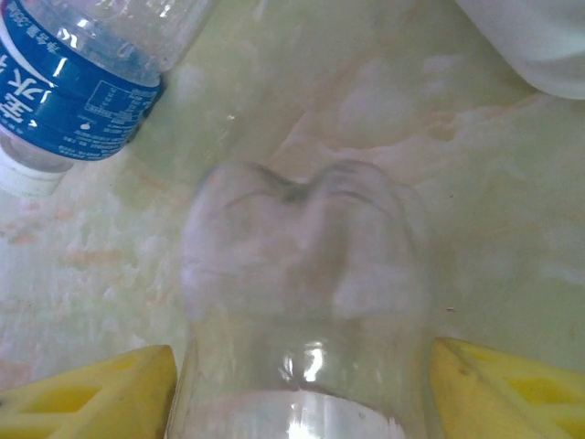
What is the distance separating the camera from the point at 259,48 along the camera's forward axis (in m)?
0.149

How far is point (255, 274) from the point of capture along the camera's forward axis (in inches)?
4.57

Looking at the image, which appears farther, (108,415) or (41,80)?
(41,80)

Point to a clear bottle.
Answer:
(302, 265)

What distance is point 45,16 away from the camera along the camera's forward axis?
0.133 meters

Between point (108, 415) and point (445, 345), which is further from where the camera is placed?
point (445, 345)

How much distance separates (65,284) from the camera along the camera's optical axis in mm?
220

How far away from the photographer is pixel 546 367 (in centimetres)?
7.2

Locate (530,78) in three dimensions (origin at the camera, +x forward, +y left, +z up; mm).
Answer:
(84, -57, 34)

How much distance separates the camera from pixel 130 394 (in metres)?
0.071

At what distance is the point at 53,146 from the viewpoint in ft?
0.505

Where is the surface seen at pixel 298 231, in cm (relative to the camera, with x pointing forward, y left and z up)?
(11.5, -0.1, -0.4)

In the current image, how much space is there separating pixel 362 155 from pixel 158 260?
11.2 cm

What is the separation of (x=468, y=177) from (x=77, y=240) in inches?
8.61

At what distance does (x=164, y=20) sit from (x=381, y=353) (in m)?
0.171

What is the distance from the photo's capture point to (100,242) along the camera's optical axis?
20.3 centimetres

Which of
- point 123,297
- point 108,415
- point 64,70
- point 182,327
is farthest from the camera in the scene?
point 123,297
